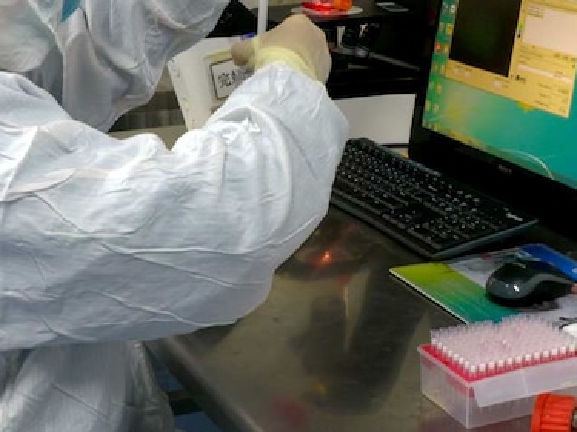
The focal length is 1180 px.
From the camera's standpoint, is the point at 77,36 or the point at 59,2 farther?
the point at 77,36

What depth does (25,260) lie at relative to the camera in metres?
1.04

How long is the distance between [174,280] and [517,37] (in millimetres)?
779

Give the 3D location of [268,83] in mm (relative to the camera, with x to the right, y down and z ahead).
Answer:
(-20, -132, 1175)

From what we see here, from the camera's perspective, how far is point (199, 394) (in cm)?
128

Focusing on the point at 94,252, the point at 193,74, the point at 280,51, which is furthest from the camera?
the point at 193,74

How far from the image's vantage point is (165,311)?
1084 millimetres

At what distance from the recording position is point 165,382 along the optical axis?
1.94 m

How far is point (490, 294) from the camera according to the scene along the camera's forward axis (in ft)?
4.56

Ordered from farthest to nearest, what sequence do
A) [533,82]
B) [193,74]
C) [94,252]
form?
[193,74] > [533,82] > [94,252]

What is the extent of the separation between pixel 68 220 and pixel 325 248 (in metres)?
0.63

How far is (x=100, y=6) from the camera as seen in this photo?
1.68 metres

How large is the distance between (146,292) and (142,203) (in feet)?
0.28

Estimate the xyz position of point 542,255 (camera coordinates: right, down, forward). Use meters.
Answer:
(0.33, 0.05, 1.52)

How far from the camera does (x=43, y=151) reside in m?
1.04

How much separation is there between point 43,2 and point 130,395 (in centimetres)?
46

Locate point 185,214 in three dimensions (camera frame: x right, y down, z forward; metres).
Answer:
(-0.09, 0.00, 1.05)

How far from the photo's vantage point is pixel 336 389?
4.02 feet

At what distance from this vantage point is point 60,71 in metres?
1.65

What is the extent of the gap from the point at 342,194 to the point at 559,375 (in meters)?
0.65

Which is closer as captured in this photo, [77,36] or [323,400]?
[323,400]

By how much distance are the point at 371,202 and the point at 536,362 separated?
58cm

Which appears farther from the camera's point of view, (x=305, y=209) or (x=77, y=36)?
(x=77, y=36)
